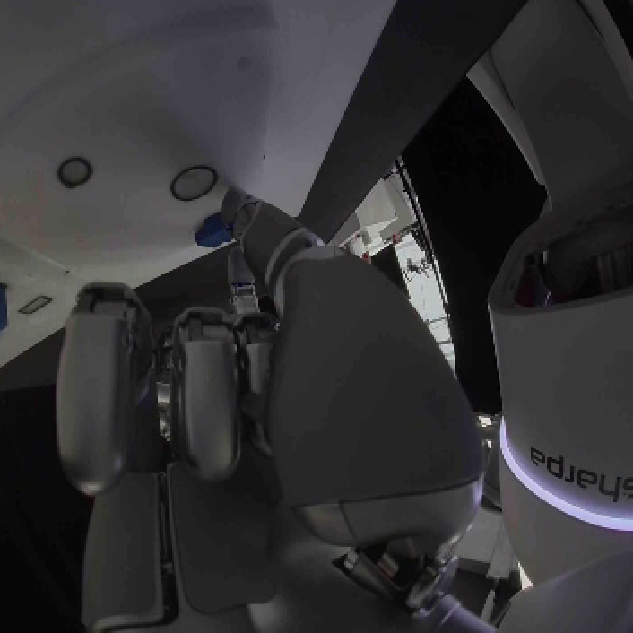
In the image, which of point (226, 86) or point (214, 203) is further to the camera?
point (214, 203)

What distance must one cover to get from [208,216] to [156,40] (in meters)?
0.099

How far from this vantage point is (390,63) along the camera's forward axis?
0.093 m

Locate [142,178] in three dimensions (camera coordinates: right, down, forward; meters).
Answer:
(-0.067, -0.043, 0.071)

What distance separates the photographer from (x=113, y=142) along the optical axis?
0.050 meters

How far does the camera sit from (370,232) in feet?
5.252

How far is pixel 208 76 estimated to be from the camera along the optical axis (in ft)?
0.172

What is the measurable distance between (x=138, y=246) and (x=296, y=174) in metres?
0.106

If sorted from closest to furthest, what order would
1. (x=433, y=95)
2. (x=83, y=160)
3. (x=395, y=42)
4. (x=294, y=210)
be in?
(x=83, y=160)
(x=395, y=42)
(x=433, y=95)
(x=294, y=210)

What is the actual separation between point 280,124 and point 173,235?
86mm

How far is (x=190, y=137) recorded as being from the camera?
2.74 inches

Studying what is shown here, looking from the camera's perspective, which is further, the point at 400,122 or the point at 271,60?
the point at 400,122

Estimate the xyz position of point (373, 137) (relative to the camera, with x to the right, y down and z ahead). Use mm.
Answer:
(45, -105, 157)

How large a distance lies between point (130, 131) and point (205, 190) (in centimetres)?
5.3

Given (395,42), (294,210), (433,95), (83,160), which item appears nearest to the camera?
(83,160)

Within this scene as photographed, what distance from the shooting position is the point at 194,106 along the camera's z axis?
0.194 feet

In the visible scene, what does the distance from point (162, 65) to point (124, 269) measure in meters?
0.129

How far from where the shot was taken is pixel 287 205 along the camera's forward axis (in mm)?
184

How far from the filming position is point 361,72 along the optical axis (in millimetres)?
87

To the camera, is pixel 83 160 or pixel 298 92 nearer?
pixel 83 160

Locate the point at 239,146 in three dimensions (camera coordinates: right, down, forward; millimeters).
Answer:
(-32, -59, 90)

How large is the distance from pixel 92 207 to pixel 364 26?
4.83 inches

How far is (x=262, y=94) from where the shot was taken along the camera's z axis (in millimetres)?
71
